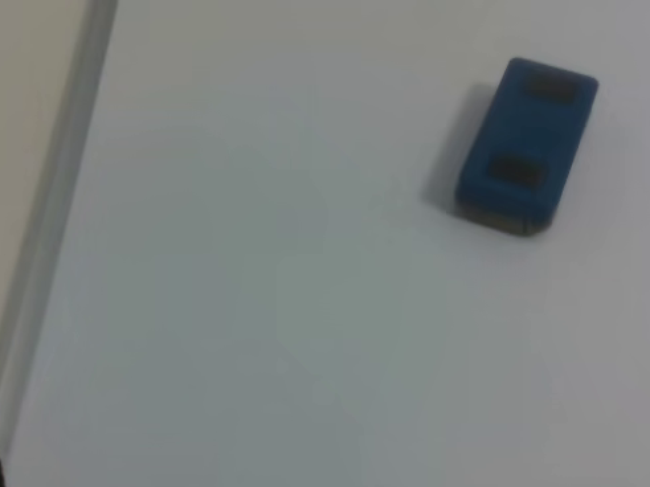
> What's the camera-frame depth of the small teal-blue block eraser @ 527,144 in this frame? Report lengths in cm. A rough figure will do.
45
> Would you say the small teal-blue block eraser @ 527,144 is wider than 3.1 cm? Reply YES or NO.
YES
